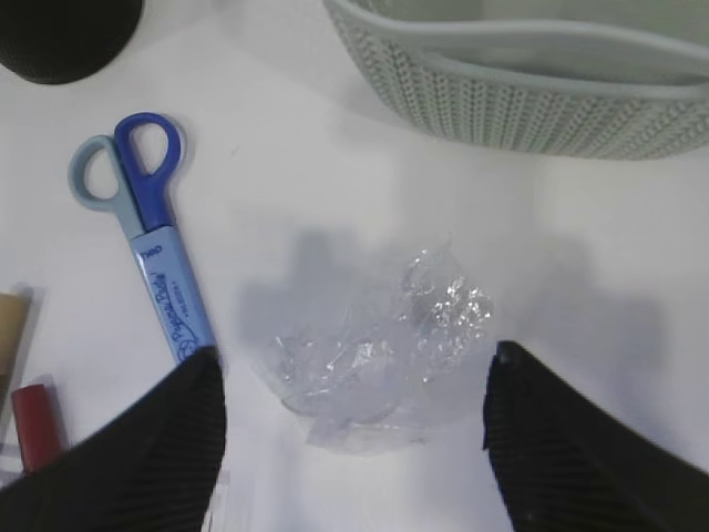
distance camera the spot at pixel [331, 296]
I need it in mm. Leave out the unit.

213

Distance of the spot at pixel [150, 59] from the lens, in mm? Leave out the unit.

254

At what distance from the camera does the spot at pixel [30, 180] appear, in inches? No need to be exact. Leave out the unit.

10

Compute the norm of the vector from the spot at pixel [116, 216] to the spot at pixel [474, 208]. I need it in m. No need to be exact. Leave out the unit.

0.15

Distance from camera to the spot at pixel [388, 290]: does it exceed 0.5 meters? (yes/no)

No.

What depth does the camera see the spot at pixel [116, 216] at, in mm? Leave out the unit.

233

